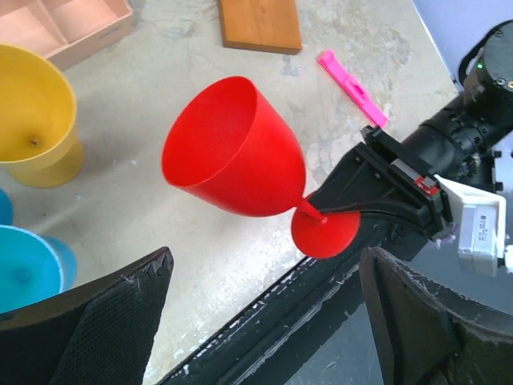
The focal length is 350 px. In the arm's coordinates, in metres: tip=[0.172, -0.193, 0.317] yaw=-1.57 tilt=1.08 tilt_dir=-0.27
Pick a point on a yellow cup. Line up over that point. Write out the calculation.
Yellow cup: pixel (10, 100)
Where the gripper would land: (172, 258)
Error right in the image ~ -0.152 m
Error up in the image ~ 0.127 m
Image right, in the arm's axes = (cos(yaw), sin(yaw)) = (cos(-1.57), sin(-1.57)) = (0.001, -1.000)
Image up, in the arm's axes = (-sin(yaw), cos(yaw)) = (1.000, 0.001)
Move = error right * image right + error up * image up = -0.152 * (0.001, -1.000) + 0.127 * (1.000, 0.001) = (0.127, 0.152) m
Goal = tip + move = (0.172, -0.193) + (0.127, 0.152) = (0.299, -0.041) m
Distance to move = sqrt(0.127**2 + 0.152**2) = 0.198 m
Lined up before moving (within 0.02 m)? 0.198 >= 0.02, so no
